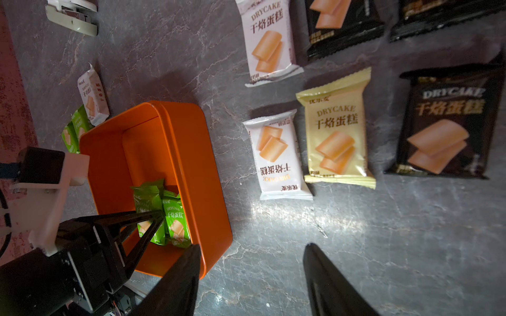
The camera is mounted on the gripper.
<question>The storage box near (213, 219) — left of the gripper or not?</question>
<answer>Yes</answer>
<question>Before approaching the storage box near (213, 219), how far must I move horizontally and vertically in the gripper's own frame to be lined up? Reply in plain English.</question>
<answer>It's 0.04 m left and 0.06 m down.</answer>
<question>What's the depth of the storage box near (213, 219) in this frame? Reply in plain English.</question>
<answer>0.20 m or so.</answer>
